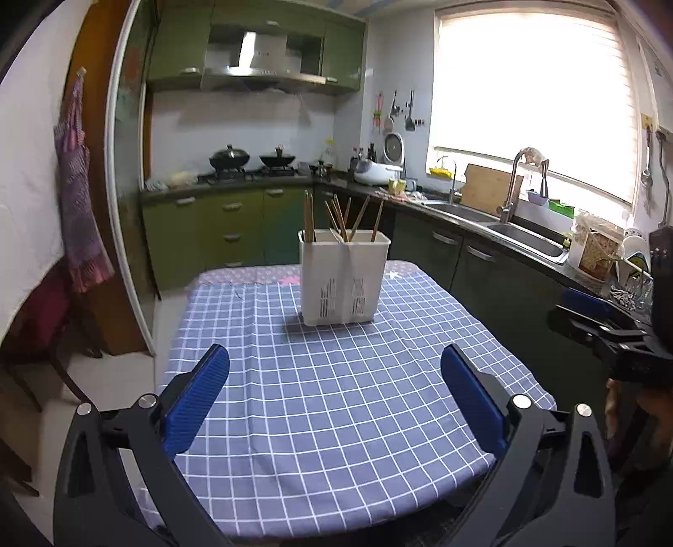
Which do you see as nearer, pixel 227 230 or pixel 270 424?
pixel 270 424

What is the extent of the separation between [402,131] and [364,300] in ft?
5.801

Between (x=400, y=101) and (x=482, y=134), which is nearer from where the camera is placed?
(x=482, y=134)

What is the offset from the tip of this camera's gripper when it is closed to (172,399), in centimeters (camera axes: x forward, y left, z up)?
(-6.2, 5.6, -0.8)

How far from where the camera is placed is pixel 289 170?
1943 millimetres

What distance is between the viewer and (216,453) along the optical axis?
222 mm

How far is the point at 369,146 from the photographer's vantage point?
80.55 inches

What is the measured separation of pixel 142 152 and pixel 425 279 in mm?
1999

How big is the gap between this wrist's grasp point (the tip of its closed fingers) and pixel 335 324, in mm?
340

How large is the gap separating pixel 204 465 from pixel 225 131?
2.299 m

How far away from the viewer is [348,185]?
164.2cm

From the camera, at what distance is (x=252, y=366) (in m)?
0.354

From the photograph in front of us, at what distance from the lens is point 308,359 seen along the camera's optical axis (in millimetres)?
381

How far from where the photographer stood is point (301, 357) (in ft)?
1.261

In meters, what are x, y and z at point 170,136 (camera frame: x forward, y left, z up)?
(1.576, 1.343, 1.144)

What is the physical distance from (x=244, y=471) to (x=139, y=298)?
1.337m

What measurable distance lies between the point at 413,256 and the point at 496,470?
3.953 feet

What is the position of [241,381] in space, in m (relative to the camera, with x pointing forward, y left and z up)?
(0.327, 0.131, -0.149)

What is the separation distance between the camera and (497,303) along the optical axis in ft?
2.722

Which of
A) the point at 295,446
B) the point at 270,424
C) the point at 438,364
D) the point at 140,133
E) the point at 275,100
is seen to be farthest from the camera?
the point at 275,100

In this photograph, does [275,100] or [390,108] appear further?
[275,100]

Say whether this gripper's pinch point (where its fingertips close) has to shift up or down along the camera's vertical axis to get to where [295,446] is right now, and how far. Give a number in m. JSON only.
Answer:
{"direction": "down", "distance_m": 0.161}

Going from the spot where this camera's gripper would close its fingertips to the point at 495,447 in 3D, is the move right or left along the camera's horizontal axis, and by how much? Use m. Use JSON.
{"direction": "right", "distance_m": 0.051}

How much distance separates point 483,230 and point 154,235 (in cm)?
188.2

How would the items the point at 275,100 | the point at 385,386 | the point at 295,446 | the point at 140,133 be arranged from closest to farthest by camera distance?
the point at 295,446 → the point at 385,386 → the point at 140,133 → the point at 275,100

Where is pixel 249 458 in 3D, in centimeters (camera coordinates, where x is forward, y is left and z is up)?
(22.4, 9.5, -20.4)

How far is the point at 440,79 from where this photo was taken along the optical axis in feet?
4.271
